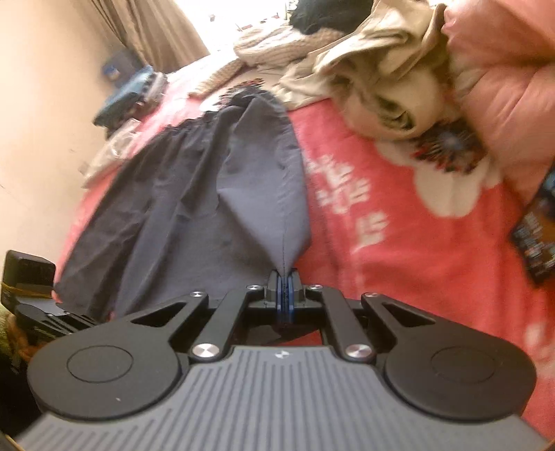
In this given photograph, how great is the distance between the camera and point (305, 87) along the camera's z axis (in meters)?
0.44

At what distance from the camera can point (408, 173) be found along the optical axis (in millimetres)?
286

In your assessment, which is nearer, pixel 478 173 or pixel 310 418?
pixel 310 418

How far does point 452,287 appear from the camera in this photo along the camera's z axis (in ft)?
0.67

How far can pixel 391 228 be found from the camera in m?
0.26

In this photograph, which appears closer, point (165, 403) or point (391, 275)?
point (165, 403)

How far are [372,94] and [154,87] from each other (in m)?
0.80

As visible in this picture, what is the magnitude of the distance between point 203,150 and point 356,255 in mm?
317

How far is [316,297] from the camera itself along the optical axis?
0.10m

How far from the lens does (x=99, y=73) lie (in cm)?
135.4

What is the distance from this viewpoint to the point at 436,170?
273 millimetres

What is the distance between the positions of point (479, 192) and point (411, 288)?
146 mm

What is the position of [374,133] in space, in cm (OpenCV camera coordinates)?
(12.0, -11.1, 31.0)

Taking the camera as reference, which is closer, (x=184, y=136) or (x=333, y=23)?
(x=333, y=23)

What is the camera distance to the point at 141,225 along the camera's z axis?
0.39 m

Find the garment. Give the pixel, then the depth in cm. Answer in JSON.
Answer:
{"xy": [194, 194], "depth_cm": 37.5}

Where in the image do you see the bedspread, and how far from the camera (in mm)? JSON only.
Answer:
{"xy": [399, 222], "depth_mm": 260}

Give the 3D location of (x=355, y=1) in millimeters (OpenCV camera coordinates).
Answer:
(141, -419, 352)

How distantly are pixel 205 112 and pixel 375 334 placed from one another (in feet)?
1.84
